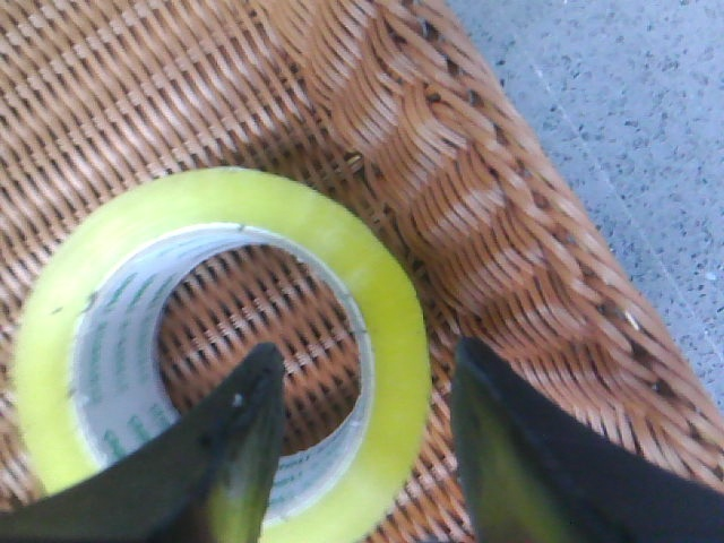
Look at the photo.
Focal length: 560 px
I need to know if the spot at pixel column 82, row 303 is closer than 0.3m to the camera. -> yes
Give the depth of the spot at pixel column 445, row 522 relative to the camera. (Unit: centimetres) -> 19.6cm
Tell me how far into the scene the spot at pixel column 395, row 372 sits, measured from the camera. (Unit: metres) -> 0.147m
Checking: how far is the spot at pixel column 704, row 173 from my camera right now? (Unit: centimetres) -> 20.9cm
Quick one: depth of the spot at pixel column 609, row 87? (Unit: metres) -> 0.212m
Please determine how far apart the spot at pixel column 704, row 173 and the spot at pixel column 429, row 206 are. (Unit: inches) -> 4.3in
